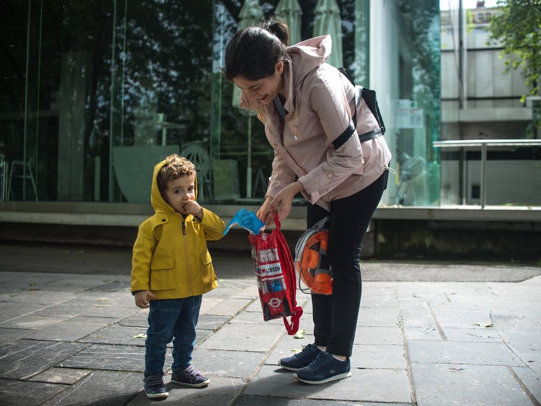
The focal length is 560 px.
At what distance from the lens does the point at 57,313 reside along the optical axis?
4.19 meters

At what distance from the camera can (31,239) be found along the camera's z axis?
31.4ft

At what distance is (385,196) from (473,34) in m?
22.1

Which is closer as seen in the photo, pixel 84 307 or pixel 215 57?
pixel 84 307

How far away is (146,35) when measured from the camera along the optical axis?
31.5ft

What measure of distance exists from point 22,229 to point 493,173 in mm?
8036

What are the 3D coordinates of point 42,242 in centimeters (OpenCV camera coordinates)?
(-381, 67, 942)

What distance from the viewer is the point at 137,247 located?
2.61 m

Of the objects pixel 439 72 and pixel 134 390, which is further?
pixel 439 72

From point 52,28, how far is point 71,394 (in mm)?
8939

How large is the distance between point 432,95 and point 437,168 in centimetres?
119

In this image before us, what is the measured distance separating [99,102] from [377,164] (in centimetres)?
795

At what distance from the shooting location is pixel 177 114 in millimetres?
9439

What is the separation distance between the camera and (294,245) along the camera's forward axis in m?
8.10

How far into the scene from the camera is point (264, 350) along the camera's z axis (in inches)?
129

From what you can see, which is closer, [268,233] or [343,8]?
[268,233]

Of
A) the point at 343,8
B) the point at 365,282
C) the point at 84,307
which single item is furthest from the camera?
the point at 343,8

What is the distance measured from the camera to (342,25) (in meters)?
8.66

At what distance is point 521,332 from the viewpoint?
11.9 ft

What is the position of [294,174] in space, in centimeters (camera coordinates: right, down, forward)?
(13, -15, 293)

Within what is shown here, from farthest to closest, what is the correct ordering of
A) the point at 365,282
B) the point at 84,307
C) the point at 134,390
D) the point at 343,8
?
1. the point at 343,8
2. the point at 365,282
3. the point at 84,307
4. the point at 134,390

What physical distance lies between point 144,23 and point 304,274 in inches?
311

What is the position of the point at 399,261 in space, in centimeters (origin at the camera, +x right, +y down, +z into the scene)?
(178, 80, 767)
